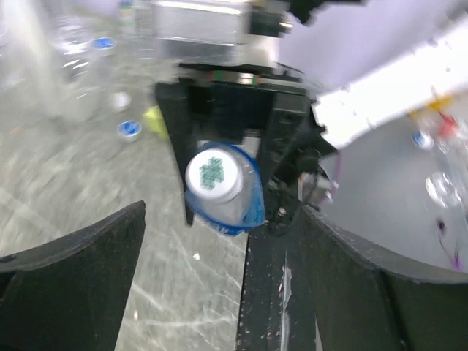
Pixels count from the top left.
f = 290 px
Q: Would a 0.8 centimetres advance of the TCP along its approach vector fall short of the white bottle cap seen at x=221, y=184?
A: yes
